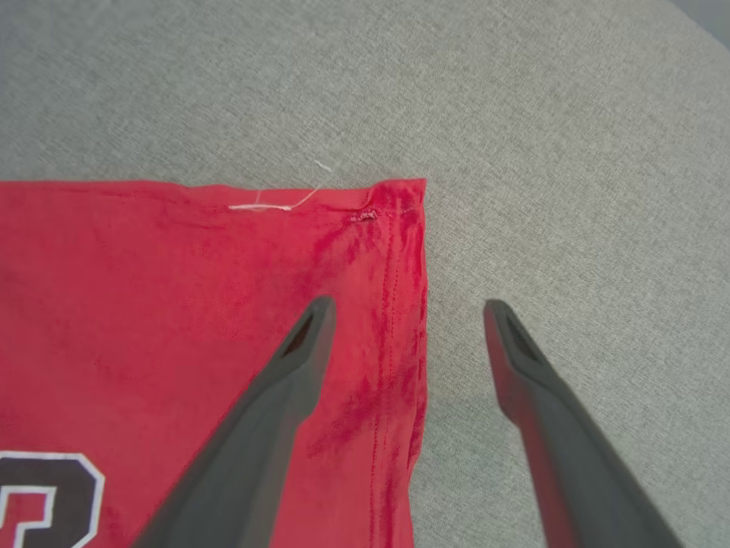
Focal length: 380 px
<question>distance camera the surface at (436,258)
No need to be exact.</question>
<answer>Looks like 0.18 meters.</answer>
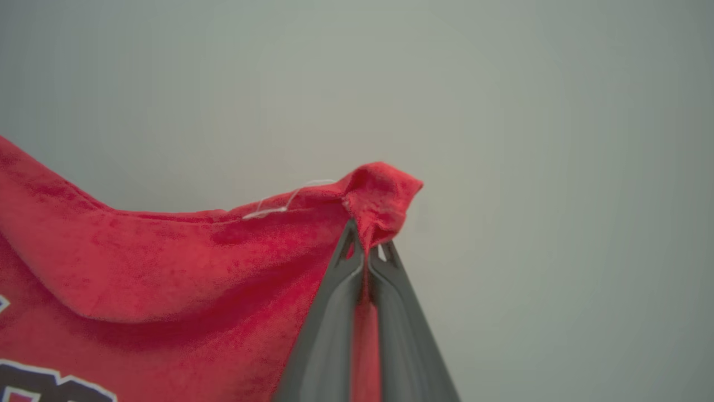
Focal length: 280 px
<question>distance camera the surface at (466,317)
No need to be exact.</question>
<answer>Looks like 0.39 meters.</answer>
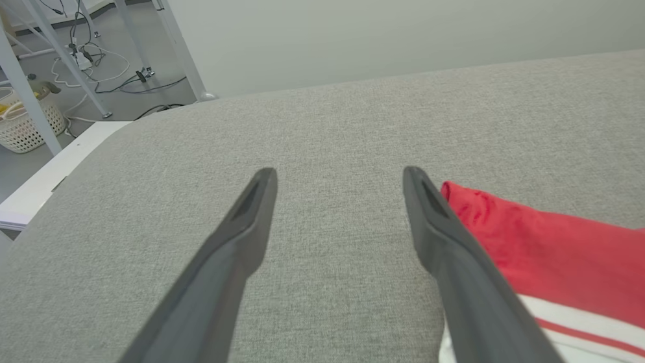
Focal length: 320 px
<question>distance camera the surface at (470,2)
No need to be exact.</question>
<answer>Looks like 0.51 meters.</answer>
